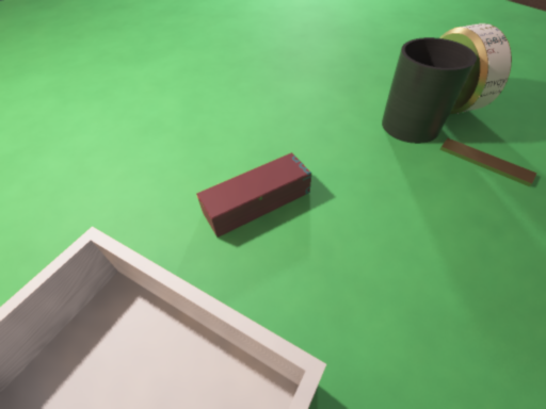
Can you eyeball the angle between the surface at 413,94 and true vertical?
1 deg
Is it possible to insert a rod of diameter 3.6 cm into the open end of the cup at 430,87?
yes
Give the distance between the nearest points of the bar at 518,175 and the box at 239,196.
14.8 cm
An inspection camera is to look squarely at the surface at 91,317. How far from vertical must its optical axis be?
0 deg
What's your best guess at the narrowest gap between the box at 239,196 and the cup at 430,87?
12.0 cm
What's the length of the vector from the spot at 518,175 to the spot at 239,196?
25.7 cm
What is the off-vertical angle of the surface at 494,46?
57 deg
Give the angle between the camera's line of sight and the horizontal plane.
50 deg
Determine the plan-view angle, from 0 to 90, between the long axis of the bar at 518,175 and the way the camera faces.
48 deg
